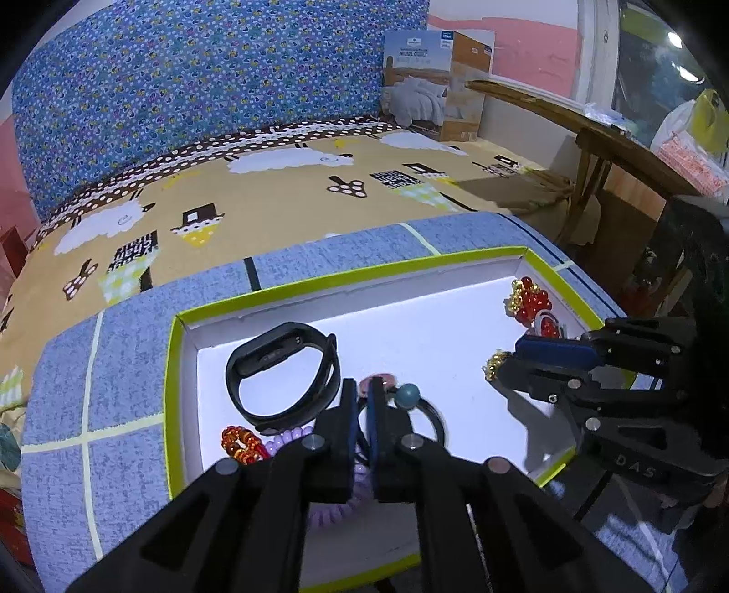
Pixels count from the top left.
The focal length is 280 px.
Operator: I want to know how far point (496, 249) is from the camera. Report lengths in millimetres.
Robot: Roughly 204 millimetres.
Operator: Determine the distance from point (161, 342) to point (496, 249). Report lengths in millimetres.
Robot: Roughly 265 millimetres.
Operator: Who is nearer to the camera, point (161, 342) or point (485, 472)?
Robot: Point (485, 472).
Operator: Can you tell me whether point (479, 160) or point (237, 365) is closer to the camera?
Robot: Point (237, 365).
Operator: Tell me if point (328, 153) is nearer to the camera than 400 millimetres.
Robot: No.
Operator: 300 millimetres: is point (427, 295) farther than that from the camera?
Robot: No.
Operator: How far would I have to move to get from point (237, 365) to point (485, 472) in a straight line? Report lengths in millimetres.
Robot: Roughly 128 millimetres.
